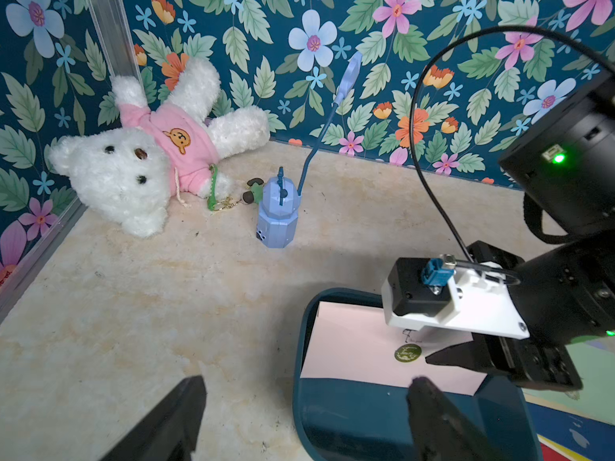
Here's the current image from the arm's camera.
L/R of the pale pink paper envelope at pixel (352, 341) w.r.t. gripper: right
L/R of the shallow dark teal plastic tray at pixel (350, 417) w.r.t. gripper: right
the shallow dark teal plastic tray at pixel (350, 417) up/down from approach axis (gripper frame): down 0.209 m
the shallow dark teal plastic tray at pixel (350, 417) depth: 0.293 m
